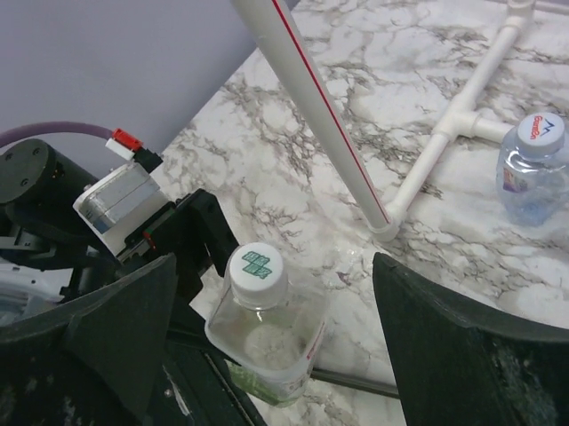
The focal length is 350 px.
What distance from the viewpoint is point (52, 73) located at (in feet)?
2.016

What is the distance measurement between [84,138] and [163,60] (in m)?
0.226

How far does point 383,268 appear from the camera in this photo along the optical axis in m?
0.129

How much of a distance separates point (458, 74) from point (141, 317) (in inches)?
22.92

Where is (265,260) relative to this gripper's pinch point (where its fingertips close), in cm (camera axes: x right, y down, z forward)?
(-0.6, 0.4, 3.4)

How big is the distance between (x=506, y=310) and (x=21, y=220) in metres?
0.472

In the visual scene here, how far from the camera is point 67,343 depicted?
0.074 m

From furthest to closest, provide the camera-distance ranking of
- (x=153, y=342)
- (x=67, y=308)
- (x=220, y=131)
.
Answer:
(x=220, y=131) → (x=153, y=342) → (x=67, y=308)

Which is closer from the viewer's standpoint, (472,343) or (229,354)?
(472,343)

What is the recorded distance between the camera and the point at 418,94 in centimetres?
55.2

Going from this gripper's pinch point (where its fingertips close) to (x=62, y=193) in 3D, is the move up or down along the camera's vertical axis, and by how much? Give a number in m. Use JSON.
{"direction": "up", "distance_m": 0.037}

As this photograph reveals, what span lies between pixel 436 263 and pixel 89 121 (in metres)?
0.686

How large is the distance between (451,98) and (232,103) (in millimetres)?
434

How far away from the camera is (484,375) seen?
0.064m

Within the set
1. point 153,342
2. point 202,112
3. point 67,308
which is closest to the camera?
point 67,308

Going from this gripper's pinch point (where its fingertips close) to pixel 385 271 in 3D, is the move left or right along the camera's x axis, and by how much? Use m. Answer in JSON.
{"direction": "right", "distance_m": 0.042}

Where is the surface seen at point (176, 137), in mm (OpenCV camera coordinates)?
(-250, -177, 786)

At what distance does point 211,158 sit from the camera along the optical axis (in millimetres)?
707

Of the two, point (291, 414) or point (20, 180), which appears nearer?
point (20, 180)

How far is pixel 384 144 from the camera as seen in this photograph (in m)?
0.542

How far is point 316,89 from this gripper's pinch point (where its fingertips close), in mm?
131

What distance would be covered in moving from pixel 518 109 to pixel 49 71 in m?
0.760

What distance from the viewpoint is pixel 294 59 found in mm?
203

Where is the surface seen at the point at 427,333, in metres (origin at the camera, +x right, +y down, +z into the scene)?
(0.036, 0.031, 0.090)

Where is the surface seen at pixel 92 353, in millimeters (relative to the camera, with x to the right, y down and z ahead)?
(-47, 34, 84)

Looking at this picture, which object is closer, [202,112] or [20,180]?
[20,180]

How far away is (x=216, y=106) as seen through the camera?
768 millimetres
